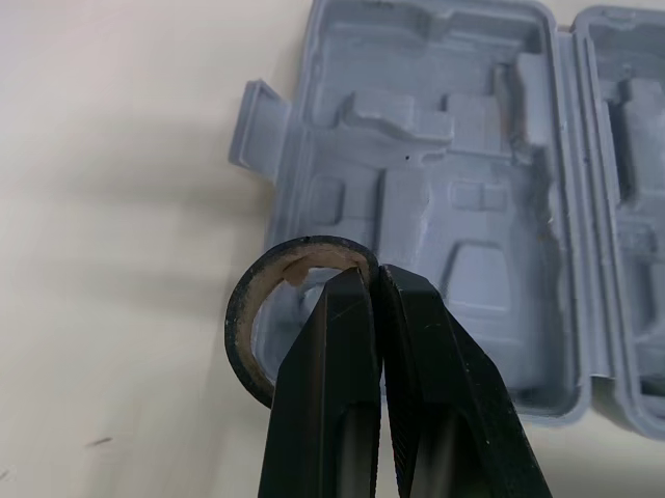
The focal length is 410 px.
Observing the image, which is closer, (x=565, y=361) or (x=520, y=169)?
(x=565, y=361)

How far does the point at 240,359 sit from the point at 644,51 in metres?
0.24

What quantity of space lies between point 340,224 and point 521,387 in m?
0.09

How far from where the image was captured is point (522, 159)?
0.599 feet

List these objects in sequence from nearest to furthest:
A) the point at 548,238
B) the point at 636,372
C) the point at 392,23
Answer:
the point at 636,372, the point at 548,238, the point at 392,23

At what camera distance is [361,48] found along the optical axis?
0.21m

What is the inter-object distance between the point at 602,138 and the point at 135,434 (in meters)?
0.23

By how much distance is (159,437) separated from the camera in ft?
0.50

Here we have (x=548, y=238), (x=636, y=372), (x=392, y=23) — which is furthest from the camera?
(x=392, y=23)

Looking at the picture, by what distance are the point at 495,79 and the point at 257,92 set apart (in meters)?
0.12

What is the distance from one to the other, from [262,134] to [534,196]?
0.12 m

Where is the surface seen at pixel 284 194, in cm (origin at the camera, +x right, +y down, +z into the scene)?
(-2.0, -2.2, 16.6)

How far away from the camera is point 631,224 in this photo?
0.17m

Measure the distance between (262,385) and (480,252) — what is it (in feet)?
0.37

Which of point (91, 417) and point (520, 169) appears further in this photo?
point (520, 169)

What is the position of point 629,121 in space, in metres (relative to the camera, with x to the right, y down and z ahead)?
(0.133, -0.057, 0.182)

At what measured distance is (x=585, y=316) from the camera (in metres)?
0.15

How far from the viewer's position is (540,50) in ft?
0.65

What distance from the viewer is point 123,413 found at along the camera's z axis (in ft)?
0.51

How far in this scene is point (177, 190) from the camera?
7.43 inches

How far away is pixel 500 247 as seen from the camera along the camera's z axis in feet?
0.56

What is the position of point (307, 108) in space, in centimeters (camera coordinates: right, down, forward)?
(-1.2, -6.5, 18.8)

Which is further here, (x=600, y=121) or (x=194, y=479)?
(x=600, y=121)
